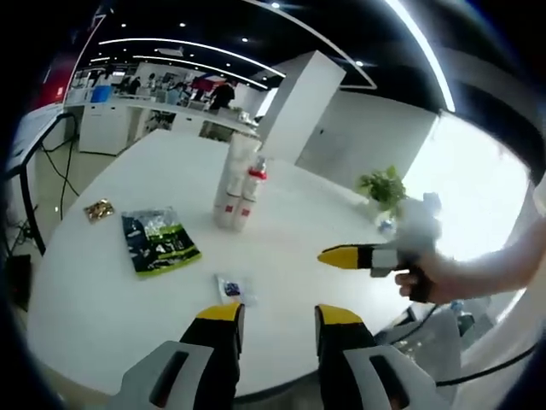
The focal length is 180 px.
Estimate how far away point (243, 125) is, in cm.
269.1
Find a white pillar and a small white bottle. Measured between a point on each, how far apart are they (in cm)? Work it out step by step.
White pillar: pixel (313, 79), depth ≈ 209.2 cm
Small white bottle: pixel (257, 175), depth ≈ 34.9 cm
Offset across the image ≈ 219.2 cm
Depth offset = 209.2 - 34.9 = 174.3 cm
Straight-line distance = sqrt(offset across the image^2 + depth offset^2) = sqrt(219.2^2 + 174.3^2) = 280.1 cm
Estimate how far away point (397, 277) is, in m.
0.231
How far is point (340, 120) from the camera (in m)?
2.929
